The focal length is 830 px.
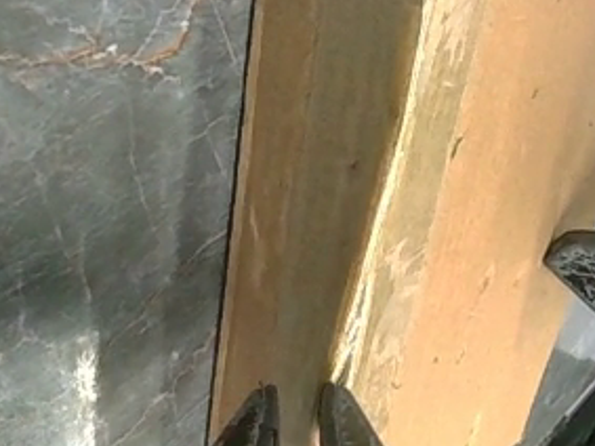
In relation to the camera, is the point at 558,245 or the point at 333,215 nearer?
the point at 333,215

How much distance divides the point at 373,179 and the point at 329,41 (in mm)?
23

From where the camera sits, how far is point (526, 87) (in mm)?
166

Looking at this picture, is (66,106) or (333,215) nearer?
(66,106)

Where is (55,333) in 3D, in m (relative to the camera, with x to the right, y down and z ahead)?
(-0.039, 0.018, 0.132)

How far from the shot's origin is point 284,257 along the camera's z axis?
14.9cm

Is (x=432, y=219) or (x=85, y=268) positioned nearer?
(x=85, y=268)

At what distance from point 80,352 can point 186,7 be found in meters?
0.058

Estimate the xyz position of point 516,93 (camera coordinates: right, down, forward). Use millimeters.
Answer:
(43, -25, 163)

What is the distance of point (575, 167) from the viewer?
0.212m

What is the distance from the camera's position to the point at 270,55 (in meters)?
0.140

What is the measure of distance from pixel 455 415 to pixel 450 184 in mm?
85

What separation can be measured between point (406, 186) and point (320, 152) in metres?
0.015

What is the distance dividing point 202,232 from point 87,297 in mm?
27

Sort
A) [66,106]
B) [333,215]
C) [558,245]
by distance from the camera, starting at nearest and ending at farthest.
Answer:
[66,106] → [333,215] → [558,245]

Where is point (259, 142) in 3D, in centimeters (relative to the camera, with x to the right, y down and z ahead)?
(-0.7, -1.4, 14.6)

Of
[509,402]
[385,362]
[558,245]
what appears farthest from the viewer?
[509,402]

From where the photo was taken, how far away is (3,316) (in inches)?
4.79

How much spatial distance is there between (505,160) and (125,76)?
0.278ft

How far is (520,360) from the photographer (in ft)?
0.806

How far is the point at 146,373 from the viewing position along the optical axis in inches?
6.05

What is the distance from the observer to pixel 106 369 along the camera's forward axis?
0.474ft

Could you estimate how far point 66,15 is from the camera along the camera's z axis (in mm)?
112
